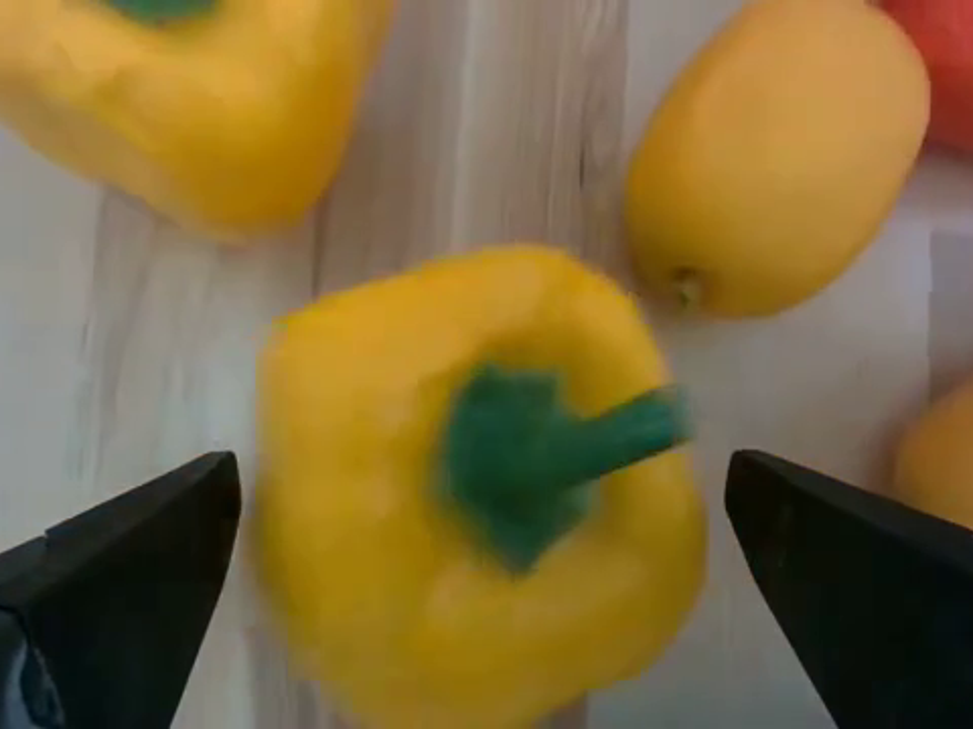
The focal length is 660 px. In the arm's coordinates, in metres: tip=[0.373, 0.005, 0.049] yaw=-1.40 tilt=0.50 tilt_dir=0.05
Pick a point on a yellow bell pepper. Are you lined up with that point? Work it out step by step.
Yellow bell pepper: pixel (479, 487)
Where the gripper would land: (484, 485)
Offset right in the image ≈ -0.003 m
Offset up in the image ≈ 0.000 m
Image right, in the arm's axes = (cos(yaw), sin(yaw)) = (cos(-1.40), sin(-1.40)) = (0.170, -0.985)
Image up, in the arm's axes = (-sin(yaw), cos(yaw)) = (0.985, 0.170)
Move = offset right * image right + offset up * image up = -0.003 * (0.170, -0.985) + 0.000 * (0.985, 0.170) = (-0.001, 0.003) m
New position = tip + move = (0.373, 0.005) + (-0.001, 0.003) = (0.372, 0.008) m
Distance to move = sqrt((-0.001)^2 + 0.003^2) = 0.003 m
Lined up (within 0.02 m)? 0.003 < 0.02, so yes
